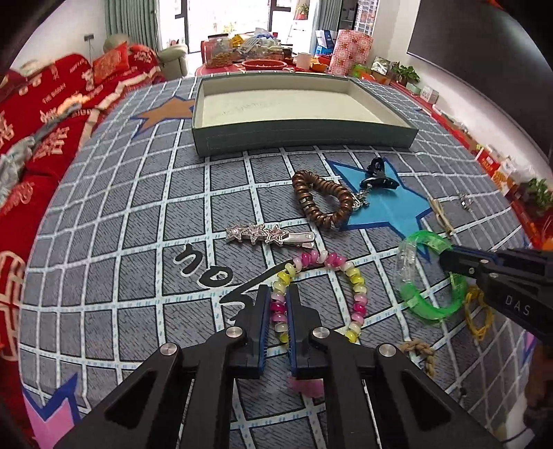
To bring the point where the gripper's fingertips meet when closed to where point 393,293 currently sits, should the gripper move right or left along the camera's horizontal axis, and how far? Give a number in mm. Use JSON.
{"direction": "right", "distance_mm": 83}

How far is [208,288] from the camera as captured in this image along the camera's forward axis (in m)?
0.128

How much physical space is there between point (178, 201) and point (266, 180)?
80mm

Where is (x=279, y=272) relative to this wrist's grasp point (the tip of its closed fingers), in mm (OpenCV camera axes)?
(1, -12, 6)

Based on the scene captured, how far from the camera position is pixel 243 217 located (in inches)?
6.34

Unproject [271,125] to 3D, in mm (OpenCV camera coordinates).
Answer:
(-7, -107, 186)

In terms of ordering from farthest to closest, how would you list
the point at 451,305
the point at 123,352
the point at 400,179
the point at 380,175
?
the point at 400,179 > the point at 380,175 > the point at 451,305 > the point at 123,352

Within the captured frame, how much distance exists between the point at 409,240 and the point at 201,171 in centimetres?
19.1

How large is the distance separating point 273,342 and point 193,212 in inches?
4.49

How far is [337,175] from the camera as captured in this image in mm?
196

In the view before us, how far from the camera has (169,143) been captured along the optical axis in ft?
0.701

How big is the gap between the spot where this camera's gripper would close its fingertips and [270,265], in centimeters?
1.9

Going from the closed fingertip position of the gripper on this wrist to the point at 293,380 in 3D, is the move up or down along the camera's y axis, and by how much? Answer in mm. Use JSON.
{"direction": "down", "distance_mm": 47}

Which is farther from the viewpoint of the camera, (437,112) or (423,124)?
(437,112)

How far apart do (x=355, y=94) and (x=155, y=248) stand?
1.380ft

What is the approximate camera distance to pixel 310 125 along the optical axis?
0.640ft

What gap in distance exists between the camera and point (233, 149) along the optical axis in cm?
20.0

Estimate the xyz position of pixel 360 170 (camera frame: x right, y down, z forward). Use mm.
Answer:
(86, -70, 206)

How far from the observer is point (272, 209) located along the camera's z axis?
0.166 metres

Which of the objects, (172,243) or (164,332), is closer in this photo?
(164,332)

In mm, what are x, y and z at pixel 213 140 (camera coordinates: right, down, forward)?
(-63, -92, 184)

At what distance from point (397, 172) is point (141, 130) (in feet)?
1.137

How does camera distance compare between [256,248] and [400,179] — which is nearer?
[256,248]

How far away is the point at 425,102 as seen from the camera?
1386 mm

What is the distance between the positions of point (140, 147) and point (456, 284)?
0.370m

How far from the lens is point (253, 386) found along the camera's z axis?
97 mm

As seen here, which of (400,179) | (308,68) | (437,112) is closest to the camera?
(400,179)
